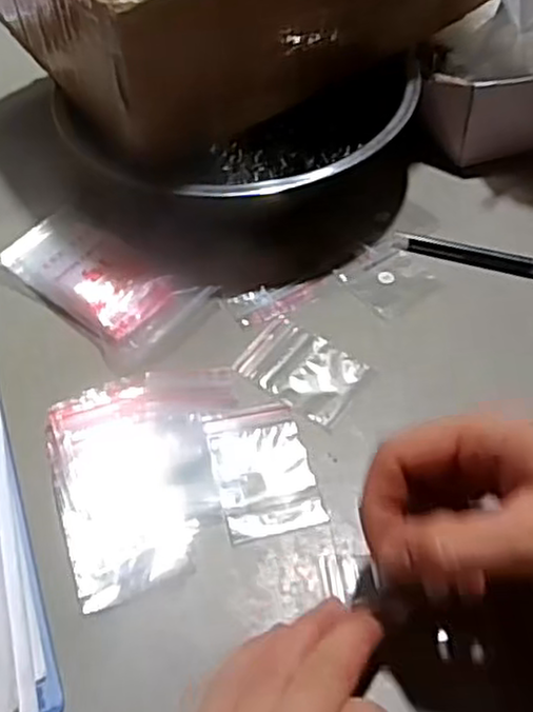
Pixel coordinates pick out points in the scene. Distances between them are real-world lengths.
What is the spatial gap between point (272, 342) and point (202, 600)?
0.150m

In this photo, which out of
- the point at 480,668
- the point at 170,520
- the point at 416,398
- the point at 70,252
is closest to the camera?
the point at 480,668

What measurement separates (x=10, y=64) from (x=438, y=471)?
0.549 metres

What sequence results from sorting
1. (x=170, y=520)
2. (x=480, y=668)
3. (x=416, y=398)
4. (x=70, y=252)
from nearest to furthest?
1. (x=480, y=668)
2. (x=170, y=520)
3. (x=416, y=398)
4. (x=70, y=252)

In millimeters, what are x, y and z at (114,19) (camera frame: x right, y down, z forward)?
(-78, -173, 352)

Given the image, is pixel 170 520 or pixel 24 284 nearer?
pixel 170 520

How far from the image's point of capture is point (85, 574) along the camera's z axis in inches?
14.46

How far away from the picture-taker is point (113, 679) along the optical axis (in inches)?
13.59

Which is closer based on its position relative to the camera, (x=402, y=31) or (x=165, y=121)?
(x=165, y=121)

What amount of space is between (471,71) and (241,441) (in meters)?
0.318

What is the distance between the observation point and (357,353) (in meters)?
0.444

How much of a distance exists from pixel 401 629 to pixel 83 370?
0.718 ft

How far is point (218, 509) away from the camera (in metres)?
0.390

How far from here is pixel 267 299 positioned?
464 mm

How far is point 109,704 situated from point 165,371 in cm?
16.6

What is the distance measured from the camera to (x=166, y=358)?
1.425ft

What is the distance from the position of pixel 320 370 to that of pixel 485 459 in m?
0.144

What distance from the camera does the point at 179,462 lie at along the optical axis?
40.0cm

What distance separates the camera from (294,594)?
1.203 feet

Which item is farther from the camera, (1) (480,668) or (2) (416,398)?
(2) (416,398)

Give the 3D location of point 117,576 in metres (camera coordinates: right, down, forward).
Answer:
(-0.072, 0.103, 0.368)

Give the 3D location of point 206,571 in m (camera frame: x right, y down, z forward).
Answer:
(-0.030, 0.101, 0.372)

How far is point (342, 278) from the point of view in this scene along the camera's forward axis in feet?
1.559
